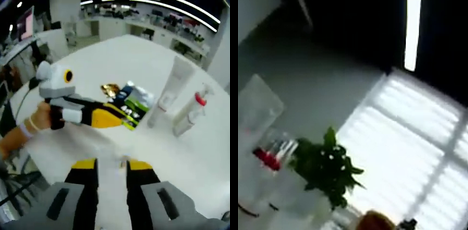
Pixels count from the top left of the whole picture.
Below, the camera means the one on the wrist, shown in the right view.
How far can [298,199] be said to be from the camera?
837 millimetres

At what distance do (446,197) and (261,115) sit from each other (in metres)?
2.400

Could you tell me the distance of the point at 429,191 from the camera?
223.8 centimetres

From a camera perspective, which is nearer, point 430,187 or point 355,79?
point 430,187

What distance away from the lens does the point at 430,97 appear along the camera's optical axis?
2.764m

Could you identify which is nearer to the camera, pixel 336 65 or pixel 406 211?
pixel 406 211

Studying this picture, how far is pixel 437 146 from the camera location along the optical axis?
2.463m

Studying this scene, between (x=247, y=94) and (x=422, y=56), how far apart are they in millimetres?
2741

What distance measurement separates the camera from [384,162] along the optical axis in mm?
2410

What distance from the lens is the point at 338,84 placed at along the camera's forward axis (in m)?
2.878

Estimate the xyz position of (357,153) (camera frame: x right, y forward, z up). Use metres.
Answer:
(0.048, 2.471, -0.410)

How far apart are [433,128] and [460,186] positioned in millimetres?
730

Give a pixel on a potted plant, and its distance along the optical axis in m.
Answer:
(326,167), 0.935 m

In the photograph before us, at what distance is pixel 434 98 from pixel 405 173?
1.034 metres

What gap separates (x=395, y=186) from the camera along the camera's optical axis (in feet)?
7.498

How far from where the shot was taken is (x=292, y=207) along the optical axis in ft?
2.692

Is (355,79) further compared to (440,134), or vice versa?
(355,79)

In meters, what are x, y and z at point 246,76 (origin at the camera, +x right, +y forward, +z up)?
(-1.487, 3.041, 0.607)
